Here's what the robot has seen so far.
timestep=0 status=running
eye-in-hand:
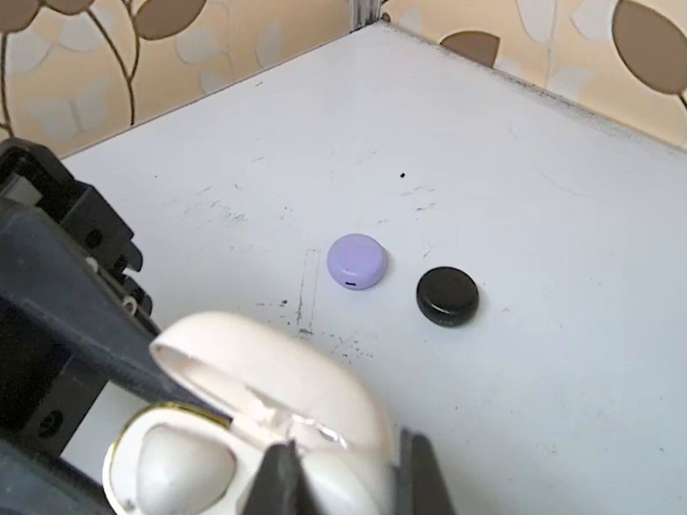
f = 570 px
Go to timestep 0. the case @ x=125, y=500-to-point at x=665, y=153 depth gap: 49.1 cm
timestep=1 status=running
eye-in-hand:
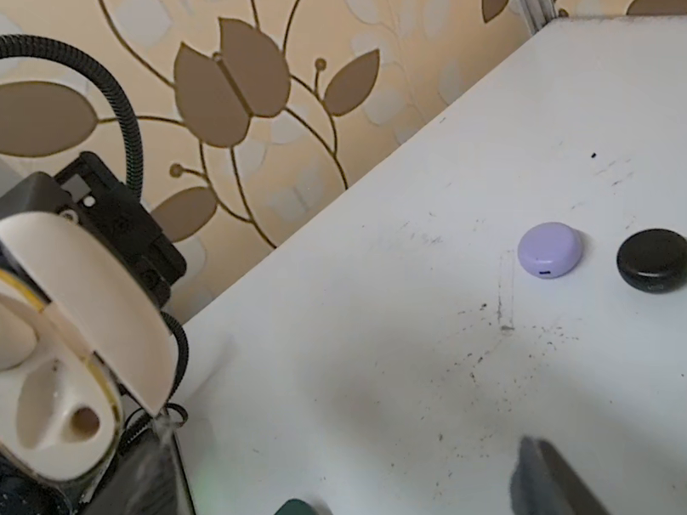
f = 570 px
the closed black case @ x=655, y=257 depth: 40.5 cm
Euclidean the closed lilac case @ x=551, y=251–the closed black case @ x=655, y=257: 7.7 cm
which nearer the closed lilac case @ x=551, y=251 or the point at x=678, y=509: The point at x=678, y=509
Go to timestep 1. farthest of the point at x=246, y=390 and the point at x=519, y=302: The point at x=246, y=390
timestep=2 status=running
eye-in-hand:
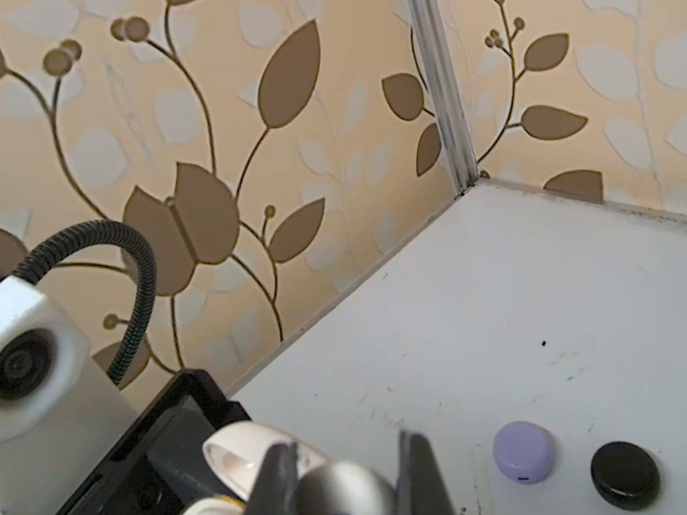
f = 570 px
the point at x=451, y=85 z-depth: 90.4 cm
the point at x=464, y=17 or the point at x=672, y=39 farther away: The point at x=464, y=17
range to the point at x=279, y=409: 68.2 cm
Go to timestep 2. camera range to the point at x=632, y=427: 52.6 cm
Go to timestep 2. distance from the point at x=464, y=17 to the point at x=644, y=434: 56.6 cm
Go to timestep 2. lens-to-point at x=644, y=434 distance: 51.6 cm
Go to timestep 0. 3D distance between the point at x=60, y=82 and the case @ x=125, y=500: 62.6 cm
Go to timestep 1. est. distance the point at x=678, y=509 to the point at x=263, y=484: 28.0 cm
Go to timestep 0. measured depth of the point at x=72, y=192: 17.8 cm
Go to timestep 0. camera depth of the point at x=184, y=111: 66.7 cm
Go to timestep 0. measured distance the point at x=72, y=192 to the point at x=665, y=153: 62.0 cm
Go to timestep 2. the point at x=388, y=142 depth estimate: 88.7 cm
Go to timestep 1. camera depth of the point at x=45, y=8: 59.3 cm
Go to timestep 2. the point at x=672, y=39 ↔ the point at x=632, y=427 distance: 39.8 cm
